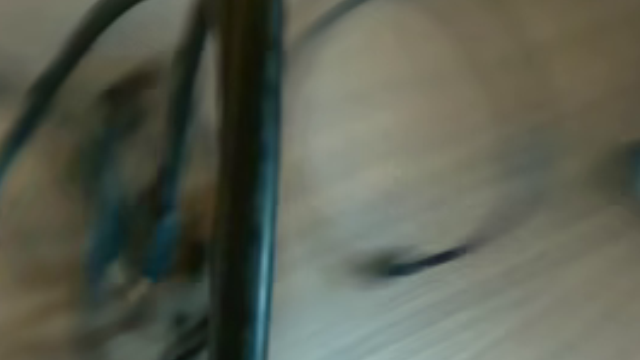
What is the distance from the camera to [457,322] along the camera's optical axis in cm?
47.8

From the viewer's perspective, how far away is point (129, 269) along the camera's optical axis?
31.9 cm

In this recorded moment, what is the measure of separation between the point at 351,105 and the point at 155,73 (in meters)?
0.118

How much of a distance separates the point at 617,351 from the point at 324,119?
13.92 inches

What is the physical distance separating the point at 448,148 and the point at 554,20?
0.458ft

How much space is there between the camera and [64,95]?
30.0 centimetres

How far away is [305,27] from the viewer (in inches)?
15.31

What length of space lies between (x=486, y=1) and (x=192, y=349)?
280 millimetres

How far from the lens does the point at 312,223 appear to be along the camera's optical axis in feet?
1.290

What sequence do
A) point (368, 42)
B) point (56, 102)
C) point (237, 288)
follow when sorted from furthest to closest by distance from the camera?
point (368, 42) > point (56, 102) > point (237, 288)

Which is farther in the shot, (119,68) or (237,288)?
(119,68)

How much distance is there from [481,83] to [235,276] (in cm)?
42.6

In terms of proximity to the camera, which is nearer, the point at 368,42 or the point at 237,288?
the point at 237,288

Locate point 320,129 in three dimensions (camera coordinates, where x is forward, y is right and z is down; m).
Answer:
(0.396, -0.001, -0.024)

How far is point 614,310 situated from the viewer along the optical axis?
612 millimetres

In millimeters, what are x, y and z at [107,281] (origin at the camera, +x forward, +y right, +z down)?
(313, -88, 42)

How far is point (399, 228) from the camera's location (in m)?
0.439

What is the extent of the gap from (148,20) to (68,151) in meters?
0.066

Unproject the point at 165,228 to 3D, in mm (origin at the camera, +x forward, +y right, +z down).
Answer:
(332, -67, 21)

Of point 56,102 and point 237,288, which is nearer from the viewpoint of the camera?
point 237,288

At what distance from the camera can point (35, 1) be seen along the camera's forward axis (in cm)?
29.2

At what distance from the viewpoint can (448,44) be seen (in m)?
0.466

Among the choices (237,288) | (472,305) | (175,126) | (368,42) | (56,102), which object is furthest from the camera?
(472,305)
